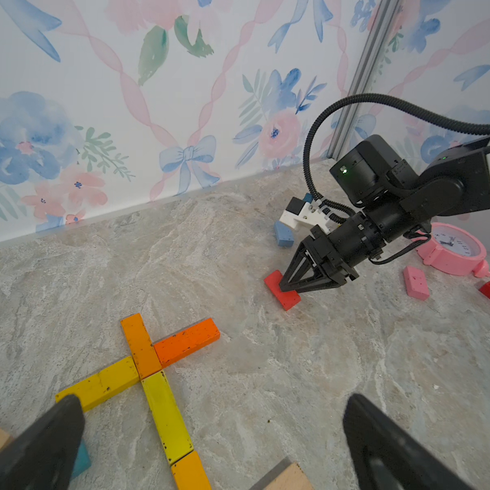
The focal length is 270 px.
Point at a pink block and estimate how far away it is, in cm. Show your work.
Position in the image: (415, 279)
Endpoints: (413, 267), (419, 299)
Size in the image = √((419 - 413)² + (299 - 267)²) = 33 px
Real size ≈ 6.0 cm
Depth = focal length × real size / size in the image = 270 × 6.0 / 33 = 49.1 cm
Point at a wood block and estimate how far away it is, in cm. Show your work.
Position in the image: (203, 334)
Endpoints: (158, 356), (216, 326)
Size in the image = √((216 - 158)² + (356 - 326)²) = 65 px
Real size ≈ 8.6 cm
Depth = focal length × real size / size in the image = 270 × 8.6 / 65 = 35.7 cm
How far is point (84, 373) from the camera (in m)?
0.35
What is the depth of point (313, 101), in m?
0.72
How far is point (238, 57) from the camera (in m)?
0.55
